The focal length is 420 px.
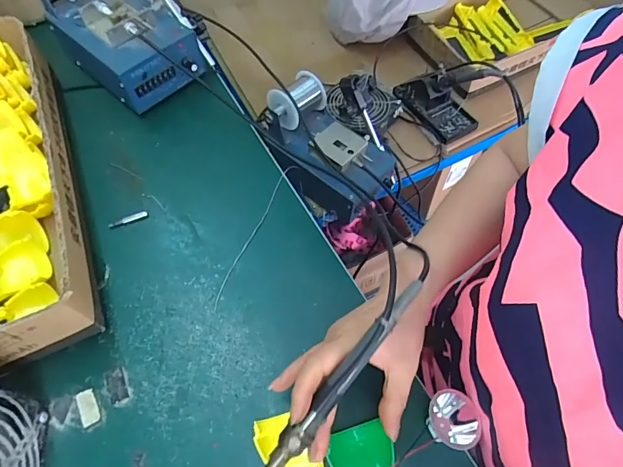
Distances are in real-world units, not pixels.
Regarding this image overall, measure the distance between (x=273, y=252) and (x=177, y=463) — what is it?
0.679 ft

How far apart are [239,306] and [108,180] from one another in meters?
0.233

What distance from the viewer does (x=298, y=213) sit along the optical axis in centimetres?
48.0

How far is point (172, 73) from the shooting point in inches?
21.49

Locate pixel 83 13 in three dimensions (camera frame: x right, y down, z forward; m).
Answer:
(-0.293, -0.283, 0.547)

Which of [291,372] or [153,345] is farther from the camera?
[153,345]

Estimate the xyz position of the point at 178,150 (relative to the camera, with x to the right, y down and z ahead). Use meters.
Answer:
(-0.165, -0.104, 0.531)

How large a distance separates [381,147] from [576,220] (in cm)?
45.0

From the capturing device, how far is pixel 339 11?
34.35 inches

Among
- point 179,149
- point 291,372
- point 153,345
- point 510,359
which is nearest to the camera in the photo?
point 510,359

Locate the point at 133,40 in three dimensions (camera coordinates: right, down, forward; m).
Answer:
(-0.218, -0.237, 0.519)

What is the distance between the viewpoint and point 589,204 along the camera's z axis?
247 mm

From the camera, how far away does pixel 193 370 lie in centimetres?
39.6

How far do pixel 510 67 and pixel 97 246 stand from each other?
76.6 centimetres

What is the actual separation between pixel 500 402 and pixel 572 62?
0.264 meters

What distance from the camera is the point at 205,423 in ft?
1.224

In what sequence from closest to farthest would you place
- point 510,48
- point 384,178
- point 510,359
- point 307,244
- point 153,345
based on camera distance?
point 510,359 < point 153,345 < point 307,244 < point 384,178 < point 510,48

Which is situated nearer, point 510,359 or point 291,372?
point 510,359

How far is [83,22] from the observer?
0.548m

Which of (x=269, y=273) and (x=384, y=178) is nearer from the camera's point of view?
(x=269, y=273)

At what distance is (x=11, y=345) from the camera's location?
1.157 feet

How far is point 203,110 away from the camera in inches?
22.07
